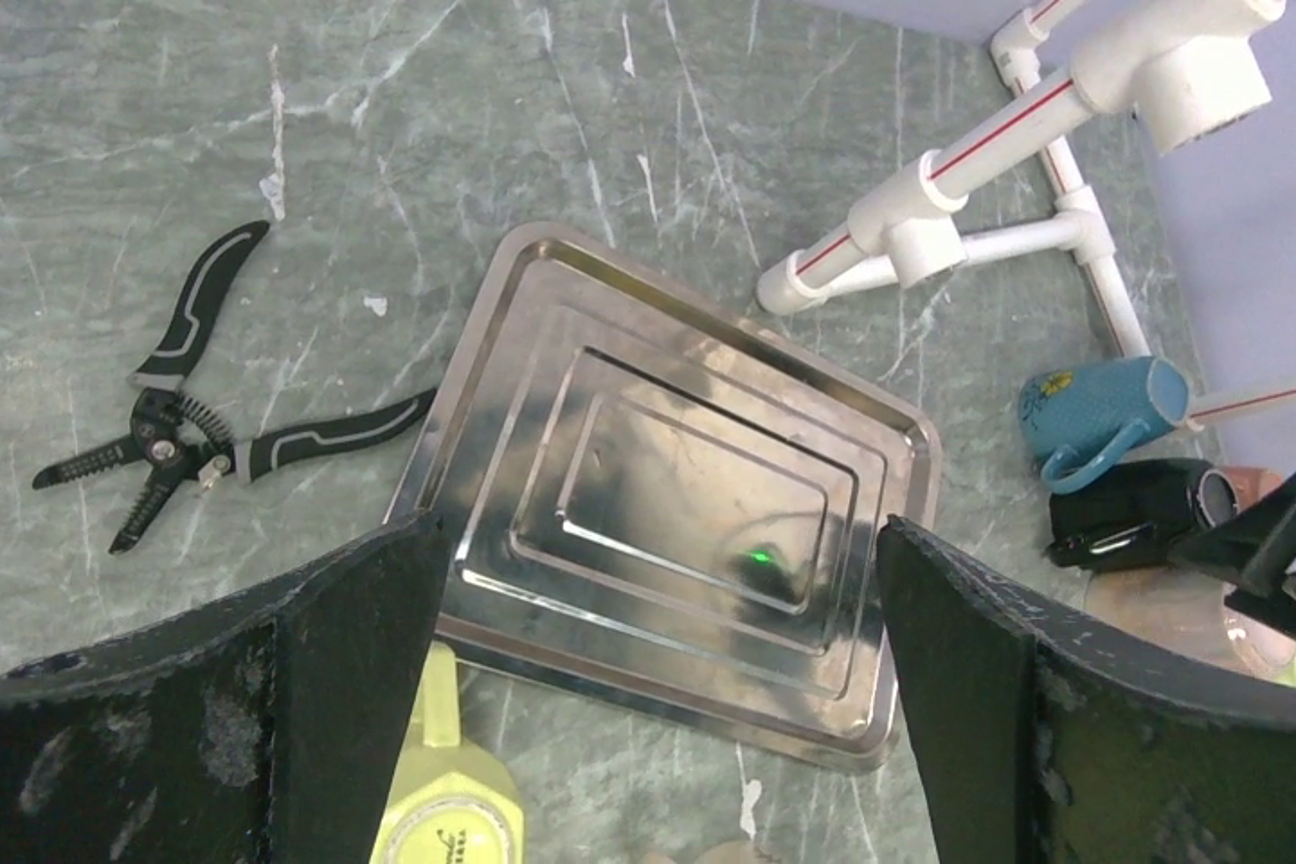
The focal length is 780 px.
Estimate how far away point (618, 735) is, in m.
0.43
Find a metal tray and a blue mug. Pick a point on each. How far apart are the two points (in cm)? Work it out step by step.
Metal tray: at (661, 468), depth ≈ 48.2 cm
Blue mug: at (1107, 405), depth ≈ 58.2 cm
Difference across the image ≈ 33.5 cm
Depth difference = 58.2 − 48.2 = 10.0 cm
Total distance = √(difference across the image² + depth difference²) = √(33.5² + 10.0²) = 35.0 cm
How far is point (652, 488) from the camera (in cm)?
47.6
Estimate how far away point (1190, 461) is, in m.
0.57
